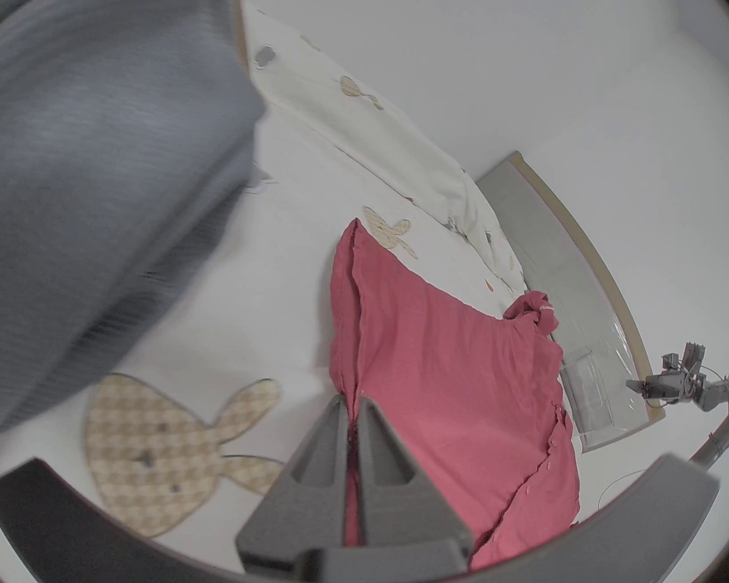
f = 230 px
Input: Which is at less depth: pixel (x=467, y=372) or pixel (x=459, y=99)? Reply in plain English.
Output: In this photo, of pixel (x=467, y=372) and pixel (x=459, y=99), the one closer to the camera is pixel (x=467, y=372).
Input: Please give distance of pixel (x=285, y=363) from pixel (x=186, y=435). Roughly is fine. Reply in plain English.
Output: The direct distance between pixel (x=285, y=363) and pixel (x=186, y=435) works out to 5 cm.
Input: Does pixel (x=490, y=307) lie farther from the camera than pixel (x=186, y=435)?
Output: yes
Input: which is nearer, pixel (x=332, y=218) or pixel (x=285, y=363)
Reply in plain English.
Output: In the depth comparison of pixel (x=332, y=218) and pixel (x=285, y=363), the closer one is pixel (x=285, y=363).
